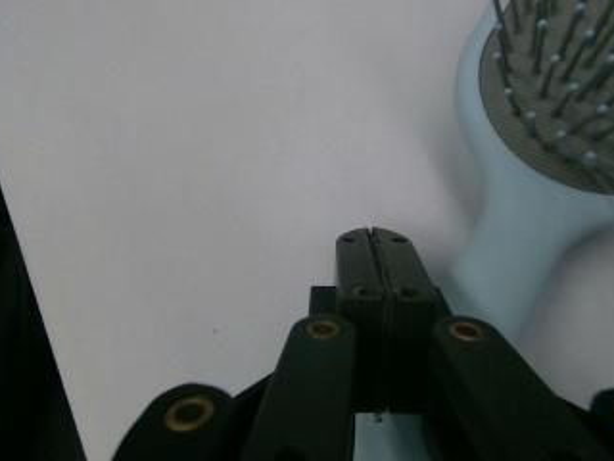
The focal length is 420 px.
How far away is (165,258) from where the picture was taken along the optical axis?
0.458 feet

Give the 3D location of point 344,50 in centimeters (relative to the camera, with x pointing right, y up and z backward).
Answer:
(1.3, 6.1, -14.2)

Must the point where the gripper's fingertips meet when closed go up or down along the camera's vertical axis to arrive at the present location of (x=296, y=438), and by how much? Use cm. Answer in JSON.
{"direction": "down", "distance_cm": 1.8}

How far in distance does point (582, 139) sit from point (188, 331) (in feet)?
0.379

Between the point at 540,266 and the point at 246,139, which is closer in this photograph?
the point at 540,266

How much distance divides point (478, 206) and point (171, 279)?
0.322 feet

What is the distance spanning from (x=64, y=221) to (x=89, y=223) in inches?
0.42

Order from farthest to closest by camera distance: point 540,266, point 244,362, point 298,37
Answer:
1. point 298,37
2. point 244,362
3. point 540,266

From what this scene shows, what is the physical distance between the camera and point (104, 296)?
14.2 centimetres

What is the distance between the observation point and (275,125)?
0.141 m

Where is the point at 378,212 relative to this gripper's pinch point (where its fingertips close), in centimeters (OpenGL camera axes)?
(0.7, 1.2, -1.4)

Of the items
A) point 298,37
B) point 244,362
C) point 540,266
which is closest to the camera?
point 540,266

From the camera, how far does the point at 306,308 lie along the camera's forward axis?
4.87 inches

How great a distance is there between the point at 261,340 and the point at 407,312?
6.3cm

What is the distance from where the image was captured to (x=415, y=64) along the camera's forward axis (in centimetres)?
13.4

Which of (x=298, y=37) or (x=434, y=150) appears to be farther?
(x=298, y=37)

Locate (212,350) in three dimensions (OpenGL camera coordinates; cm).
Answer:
(-2.9, -3.6, -12.8)

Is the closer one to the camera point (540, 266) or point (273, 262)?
point (540, 266)

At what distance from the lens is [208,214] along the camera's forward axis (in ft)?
0.458

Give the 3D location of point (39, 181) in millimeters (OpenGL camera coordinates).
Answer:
(-100, 18, -161)

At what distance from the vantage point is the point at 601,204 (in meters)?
0.077

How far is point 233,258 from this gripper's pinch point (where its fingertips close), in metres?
0.044

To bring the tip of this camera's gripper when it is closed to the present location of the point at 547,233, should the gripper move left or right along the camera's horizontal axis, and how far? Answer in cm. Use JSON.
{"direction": "right", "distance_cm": 3.2}

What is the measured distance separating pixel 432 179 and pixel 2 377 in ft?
0.704

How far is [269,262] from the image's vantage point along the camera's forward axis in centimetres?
13.0

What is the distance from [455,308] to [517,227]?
0.80 inches

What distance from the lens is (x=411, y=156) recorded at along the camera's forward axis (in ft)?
0.417
